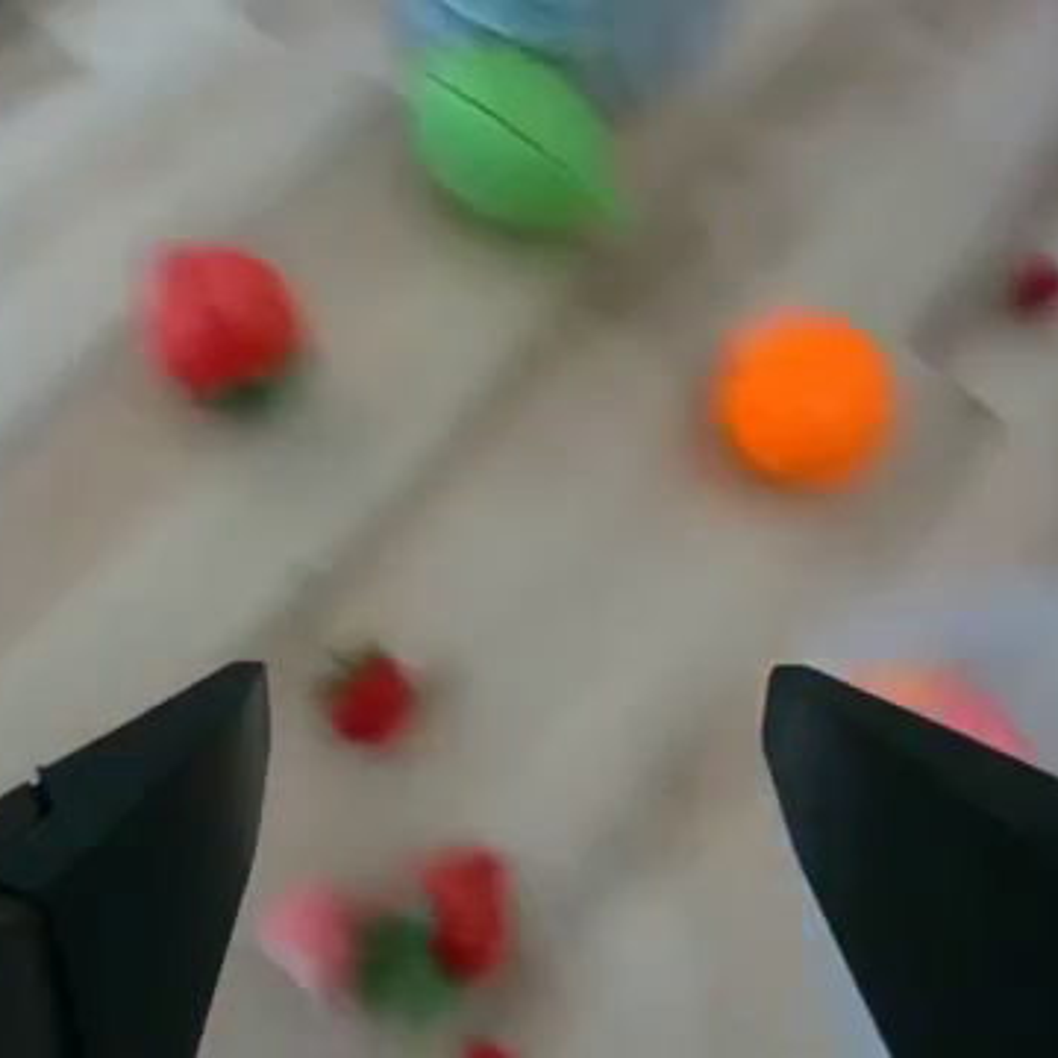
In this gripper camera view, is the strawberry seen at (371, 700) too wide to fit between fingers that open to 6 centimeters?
no
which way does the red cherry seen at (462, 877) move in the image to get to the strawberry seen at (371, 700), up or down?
up
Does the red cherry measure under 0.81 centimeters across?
no
